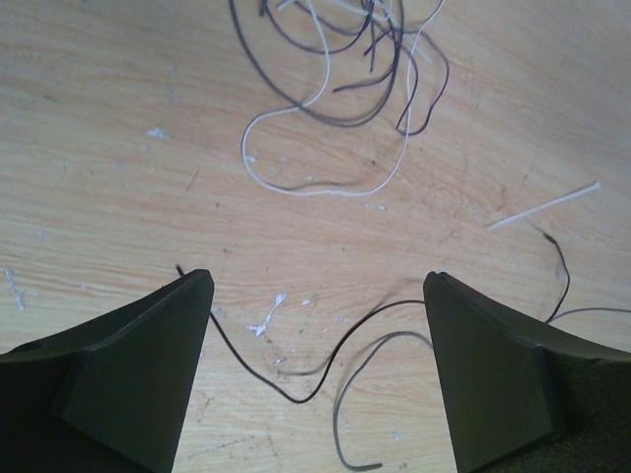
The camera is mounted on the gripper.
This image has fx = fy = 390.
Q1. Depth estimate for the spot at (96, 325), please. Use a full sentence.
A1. The spot at (96, 325) has a depth from the camera of 90 mm.

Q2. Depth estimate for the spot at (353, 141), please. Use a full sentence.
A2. The spot at (353, 141) has a depth from the camera of 333 mm.

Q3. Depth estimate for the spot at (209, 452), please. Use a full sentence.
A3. The spot at (209, 452) has a depth from the camera of 292 mm.

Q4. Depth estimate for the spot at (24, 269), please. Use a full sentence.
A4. The spot at (24, 269) has a depth from the camera of 226 mm.

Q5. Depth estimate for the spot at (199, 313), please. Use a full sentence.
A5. The spot at (199, 313) has a depth from the camera of 134 mm.

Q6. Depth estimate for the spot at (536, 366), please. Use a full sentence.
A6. The spot at (536, 366) has a depth from the camera of 71 mm.

